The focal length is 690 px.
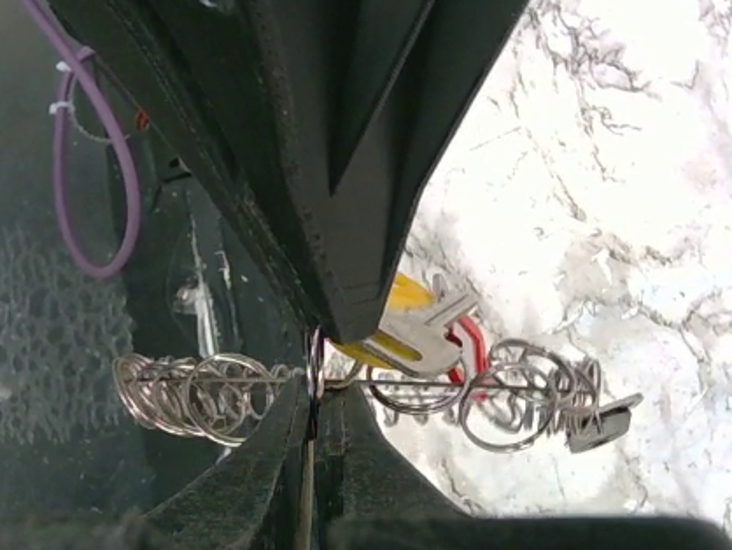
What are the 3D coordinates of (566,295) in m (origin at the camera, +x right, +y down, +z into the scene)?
(0.112, 0.012, 0.388)

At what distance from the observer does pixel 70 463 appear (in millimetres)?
465

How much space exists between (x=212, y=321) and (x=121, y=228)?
10.6cm

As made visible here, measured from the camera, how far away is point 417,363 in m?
0.14

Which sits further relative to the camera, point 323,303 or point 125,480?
point 125,480

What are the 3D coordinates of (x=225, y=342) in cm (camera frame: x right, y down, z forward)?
(-9.3, 4.4, 44.9)

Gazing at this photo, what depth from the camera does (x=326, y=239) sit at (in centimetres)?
10.6

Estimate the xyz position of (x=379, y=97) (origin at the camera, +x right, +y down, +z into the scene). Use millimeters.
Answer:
(2, -25, 100)

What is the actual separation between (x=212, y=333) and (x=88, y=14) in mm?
380

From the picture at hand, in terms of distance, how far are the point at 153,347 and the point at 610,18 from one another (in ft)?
1.17

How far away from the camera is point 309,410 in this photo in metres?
0.12

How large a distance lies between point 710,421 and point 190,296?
322 mm

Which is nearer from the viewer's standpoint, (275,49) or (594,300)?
(275,49)

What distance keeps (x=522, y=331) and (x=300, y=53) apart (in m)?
0.32

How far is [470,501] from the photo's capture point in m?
0.38

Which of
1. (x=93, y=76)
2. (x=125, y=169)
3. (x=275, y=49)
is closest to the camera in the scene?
(x=275, y=49)

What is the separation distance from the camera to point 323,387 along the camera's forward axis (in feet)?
0.43

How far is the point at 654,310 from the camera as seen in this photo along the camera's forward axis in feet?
1.22

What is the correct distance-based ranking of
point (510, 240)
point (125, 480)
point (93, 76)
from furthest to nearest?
1. point (93, 76)
2. point (125, 480)
3. point (510, 240)

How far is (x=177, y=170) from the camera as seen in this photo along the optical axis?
0.49 meters

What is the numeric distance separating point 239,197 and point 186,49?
27mm

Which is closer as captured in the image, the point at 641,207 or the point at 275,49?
the point at 275,49

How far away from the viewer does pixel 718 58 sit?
392mm
